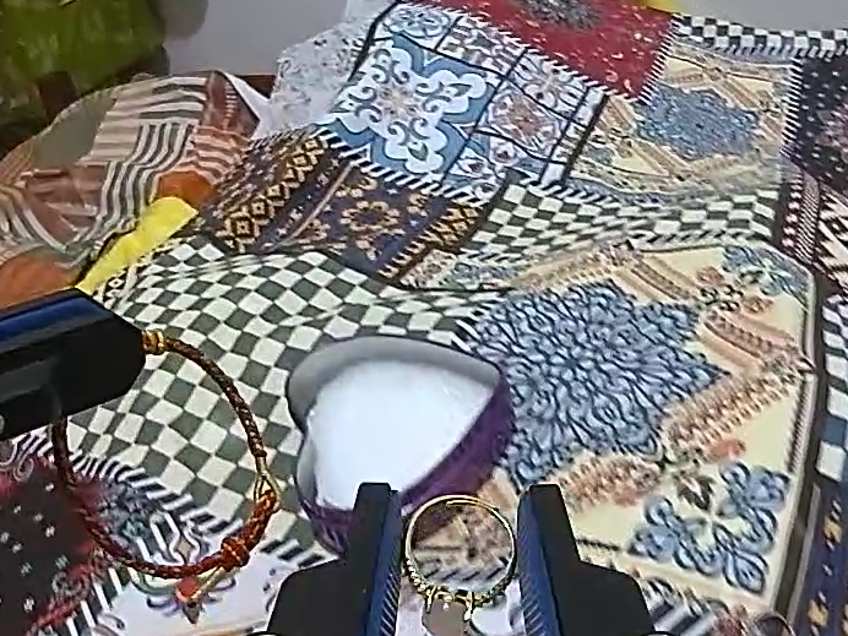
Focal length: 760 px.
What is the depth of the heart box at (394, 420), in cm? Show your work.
True size ≈ 9.6 cm
Edge pixels: (297, 467), (499, 370)
Size in pixels = √((499 - 297)² + (467 - 370)²) = 224 px
Depth = focal length × true size / size in pixels = 760 × 9.6 / 224 = 32.6 cm
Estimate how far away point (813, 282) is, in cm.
38.1
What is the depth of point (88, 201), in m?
0.966
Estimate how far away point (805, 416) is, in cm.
28.1
